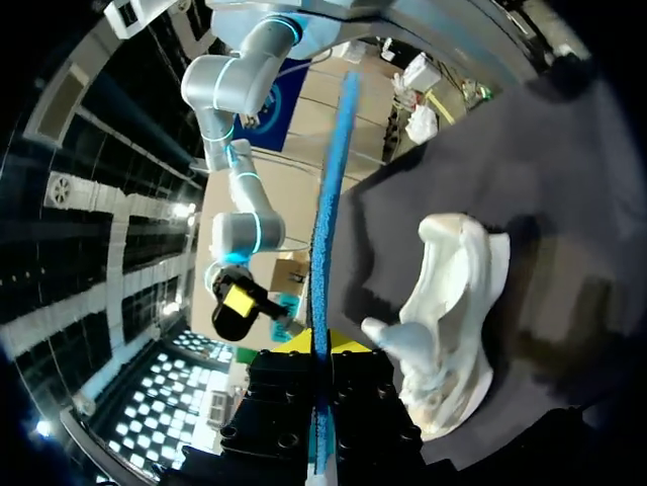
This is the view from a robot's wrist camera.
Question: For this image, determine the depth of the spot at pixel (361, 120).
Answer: 2.19 meters

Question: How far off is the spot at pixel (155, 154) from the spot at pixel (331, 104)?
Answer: 4.97 meters

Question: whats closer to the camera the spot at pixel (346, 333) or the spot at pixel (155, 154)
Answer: The spot at pixel (346, 333)

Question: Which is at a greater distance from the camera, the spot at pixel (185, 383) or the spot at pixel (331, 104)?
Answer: The spot at pixel (185, 383)

